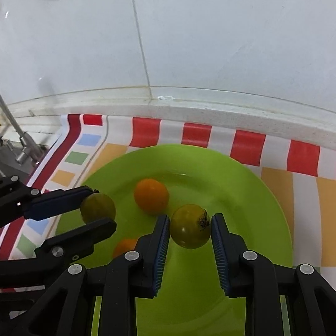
The picture puts the orange fruit seen at [151, 196] at a depth of sixteen centimetres.
The green plate seen at [249, 190] is at a depth of seventeen centimetres.
Width-wise, the orange fruit seen at [151, 196] comes in at three centimetres.
